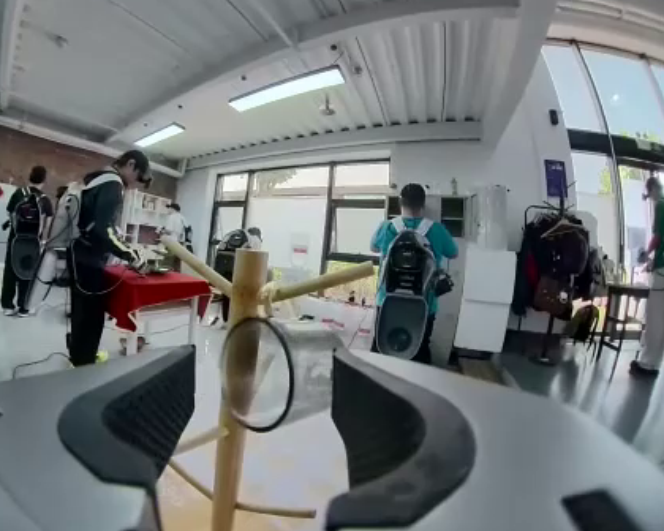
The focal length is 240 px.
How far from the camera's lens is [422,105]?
2.50 metres

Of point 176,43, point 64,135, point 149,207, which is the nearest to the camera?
point 176,43

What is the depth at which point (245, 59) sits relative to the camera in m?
1.55

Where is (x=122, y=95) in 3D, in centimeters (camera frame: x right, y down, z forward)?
(-255.3, -218.1, 180.9)

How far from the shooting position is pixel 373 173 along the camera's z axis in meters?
3.50

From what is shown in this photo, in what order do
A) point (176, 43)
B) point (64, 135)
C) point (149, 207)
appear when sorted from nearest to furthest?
point (176, 43) → point (64, 135) → point (149, 207)

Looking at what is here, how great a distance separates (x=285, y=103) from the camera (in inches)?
100.12

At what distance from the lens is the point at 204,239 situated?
4.24 meters

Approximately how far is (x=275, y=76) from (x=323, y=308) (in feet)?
9.59

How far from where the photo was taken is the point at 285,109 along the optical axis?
8.828 feet

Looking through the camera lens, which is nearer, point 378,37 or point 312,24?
point 312,24

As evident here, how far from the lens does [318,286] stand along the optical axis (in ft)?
0.45

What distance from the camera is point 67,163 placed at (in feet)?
7.22

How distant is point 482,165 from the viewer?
108.35 inches

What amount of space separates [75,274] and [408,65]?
10.396 feet

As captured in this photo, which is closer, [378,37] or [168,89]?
[378,37]

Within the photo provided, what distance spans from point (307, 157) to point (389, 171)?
4.335 ft

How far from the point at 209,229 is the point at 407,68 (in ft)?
13.69

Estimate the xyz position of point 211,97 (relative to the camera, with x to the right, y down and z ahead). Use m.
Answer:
(-1.394, -2.093, 2.251)

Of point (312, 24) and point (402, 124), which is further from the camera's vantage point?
point (402, 124)

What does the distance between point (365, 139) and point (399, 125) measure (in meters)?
0.49

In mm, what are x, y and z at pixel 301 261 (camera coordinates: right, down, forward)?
(-422, -52, 3321)

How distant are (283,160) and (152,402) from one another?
418.2 cm
